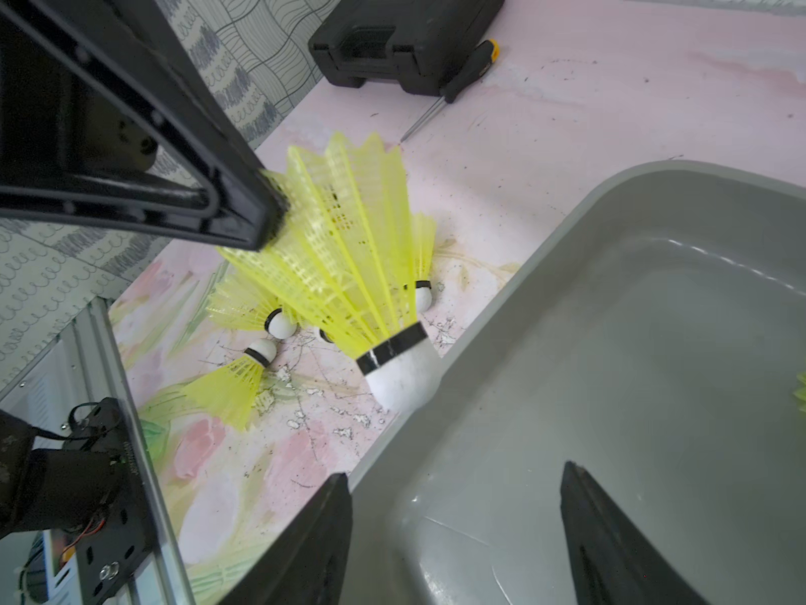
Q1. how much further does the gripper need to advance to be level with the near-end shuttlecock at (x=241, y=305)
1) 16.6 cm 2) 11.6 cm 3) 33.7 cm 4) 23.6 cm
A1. 4)

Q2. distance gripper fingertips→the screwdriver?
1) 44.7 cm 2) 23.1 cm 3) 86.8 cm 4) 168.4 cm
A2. 1)

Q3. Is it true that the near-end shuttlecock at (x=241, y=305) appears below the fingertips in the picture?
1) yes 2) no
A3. 2)

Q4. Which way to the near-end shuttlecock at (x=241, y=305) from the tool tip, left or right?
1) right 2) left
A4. 2)

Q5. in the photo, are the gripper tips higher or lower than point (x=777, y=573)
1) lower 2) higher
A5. 2)

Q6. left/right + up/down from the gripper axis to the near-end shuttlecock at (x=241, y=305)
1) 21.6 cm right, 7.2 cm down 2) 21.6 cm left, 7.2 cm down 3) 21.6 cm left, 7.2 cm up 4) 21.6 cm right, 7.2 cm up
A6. 2)

